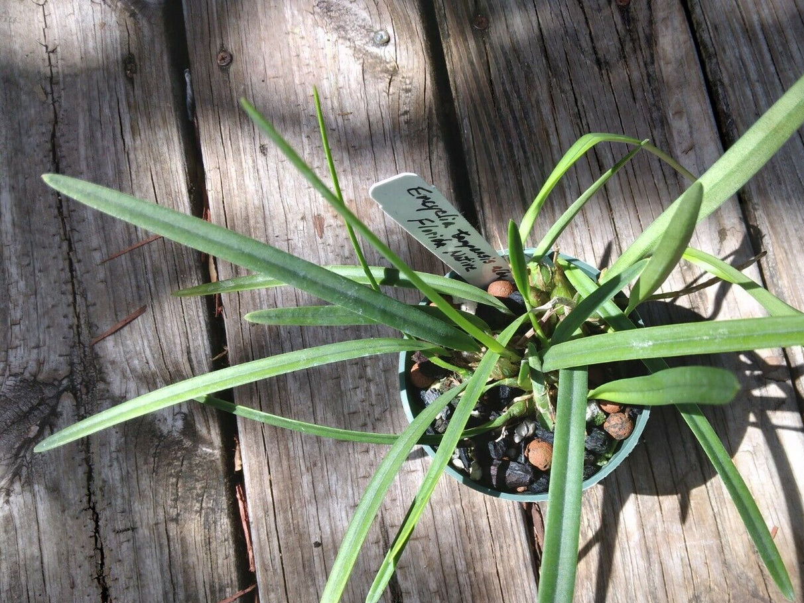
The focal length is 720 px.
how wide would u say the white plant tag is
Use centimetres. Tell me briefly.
The white plant tag is approximately 2 centimeters in width.
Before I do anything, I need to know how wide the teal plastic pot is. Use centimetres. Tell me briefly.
The teal plastic pot has a width of 11 centimeters.
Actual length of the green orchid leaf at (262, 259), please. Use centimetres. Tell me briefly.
The longest visible dimension of the green orchid leaf at (262, 259) is 16 centimeters.
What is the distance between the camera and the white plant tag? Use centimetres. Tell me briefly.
Measured from the camera, the white plant tag is 31 centimeters away.
